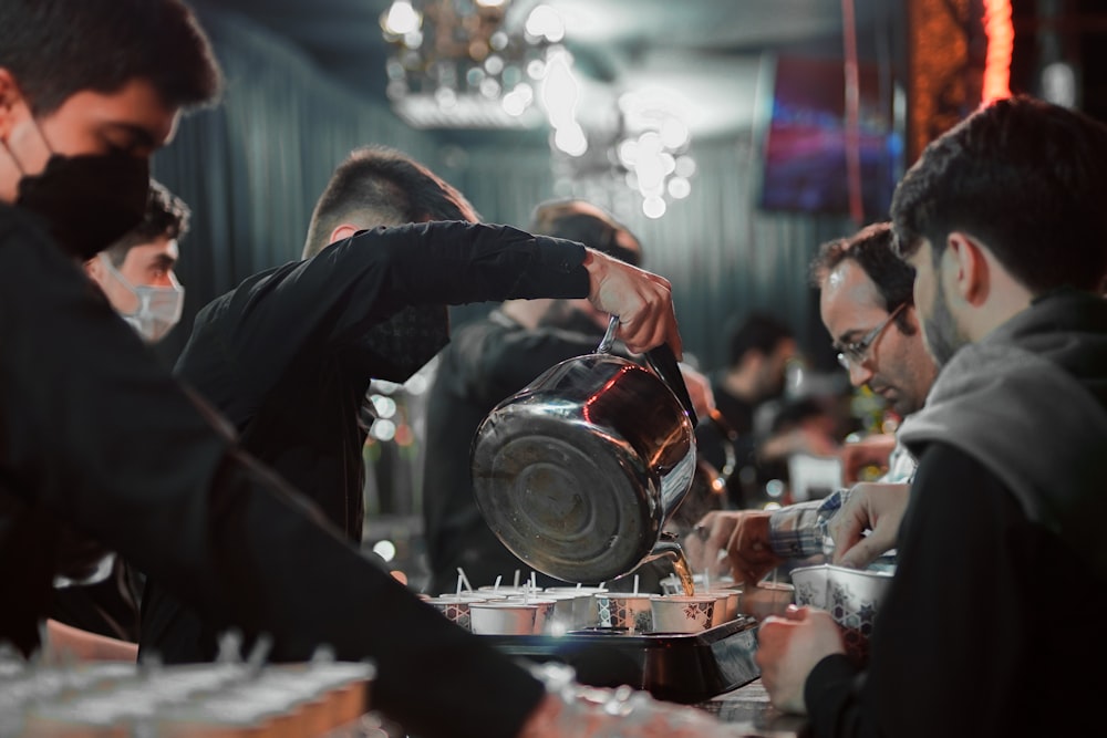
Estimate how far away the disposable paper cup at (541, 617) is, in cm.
197.7
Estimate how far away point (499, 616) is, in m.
1.93
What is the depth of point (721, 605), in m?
2.09
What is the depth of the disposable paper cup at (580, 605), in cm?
203.7
